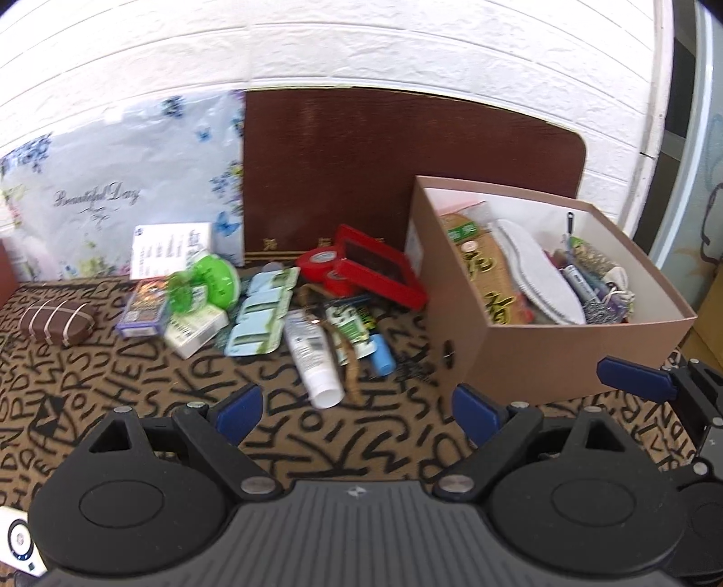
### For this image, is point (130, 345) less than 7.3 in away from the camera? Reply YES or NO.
NO.

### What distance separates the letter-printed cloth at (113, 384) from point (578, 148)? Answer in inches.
It comes to 26.1 in.

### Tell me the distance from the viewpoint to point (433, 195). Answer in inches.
Estimated at 15.7 in.

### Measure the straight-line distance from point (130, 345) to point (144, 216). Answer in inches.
It's about 7.4 in.

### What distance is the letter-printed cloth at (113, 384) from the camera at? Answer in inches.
Maybe 10.8 in.

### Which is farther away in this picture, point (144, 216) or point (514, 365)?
I'd go with point (144, 216).

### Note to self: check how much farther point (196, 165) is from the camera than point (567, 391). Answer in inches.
Close to 3.2 in.

